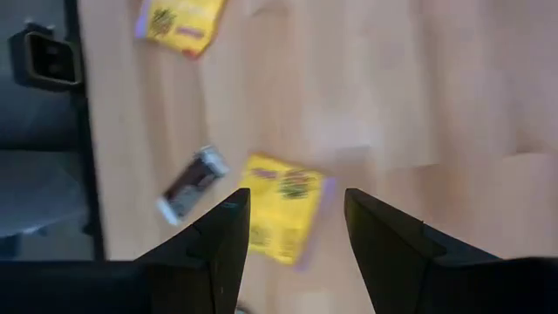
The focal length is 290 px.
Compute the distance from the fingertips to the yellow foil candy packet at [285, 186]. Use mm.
120 millimetres

